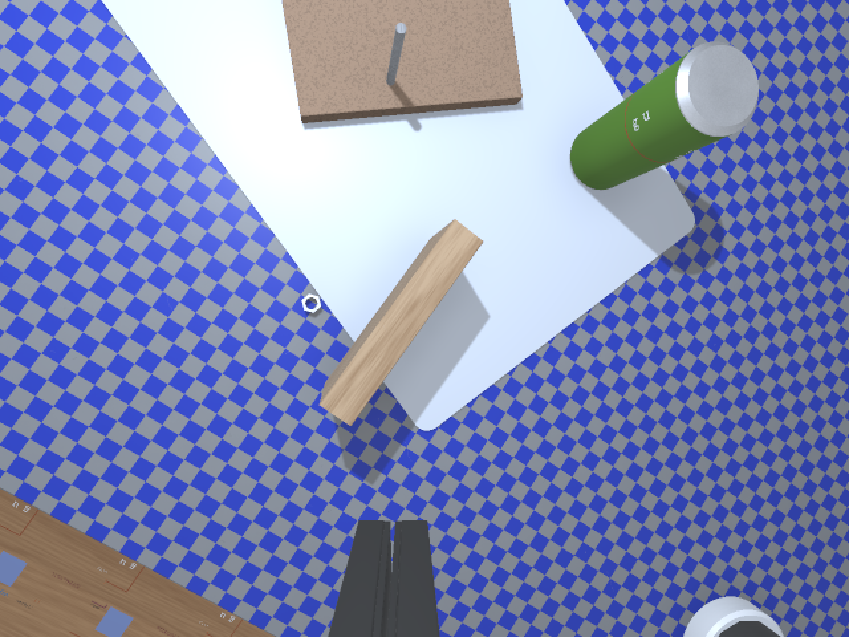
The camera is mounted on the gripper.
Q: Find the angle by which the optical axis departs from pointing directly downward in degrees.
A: 10
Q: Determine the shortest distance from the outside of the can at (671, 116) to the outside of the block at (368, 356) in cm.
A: 12.2
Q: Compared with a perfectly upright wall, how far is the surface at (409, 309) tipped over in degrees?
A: 90
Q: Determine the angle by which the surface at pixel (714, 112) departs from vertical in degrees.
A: 90
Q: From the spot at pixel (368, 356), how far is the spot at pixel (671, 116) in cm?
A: 22.6
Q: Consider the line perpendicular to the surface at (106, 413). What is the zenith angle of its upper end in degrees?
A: 0
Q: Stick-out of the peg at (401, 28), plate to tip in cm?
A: 6.8
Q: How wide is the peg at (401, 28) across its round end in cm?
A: 0.6
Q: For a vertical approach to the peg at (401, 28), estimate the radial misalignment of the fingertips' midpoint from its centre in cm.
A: 22.7
